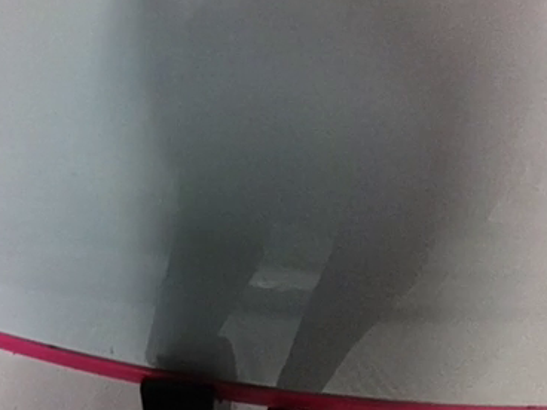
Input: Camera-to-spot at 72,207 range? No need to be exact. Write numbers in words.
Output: One hundred eighteen millimetres
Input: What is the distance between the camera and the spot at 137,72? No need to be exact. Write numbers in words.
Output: One hundred ten millimetres
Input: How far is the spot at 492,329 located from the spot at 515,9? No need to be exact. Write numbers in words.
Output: Seventy-four millimetres
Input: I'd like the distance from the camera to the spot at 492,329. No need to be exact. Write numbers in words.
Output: One hundred eleven millimetres
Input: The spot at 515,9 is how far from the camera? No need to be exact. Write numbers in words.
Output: One hundred eight millimetres
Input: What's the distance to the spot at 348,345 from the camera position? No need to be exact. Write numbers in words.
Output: One hundred thirteen millimetres
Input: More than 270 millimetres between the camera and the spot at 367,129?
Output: Nope
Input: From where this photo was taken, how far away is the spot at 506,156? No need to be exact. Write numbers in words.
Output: One hundred fifteen millimetres
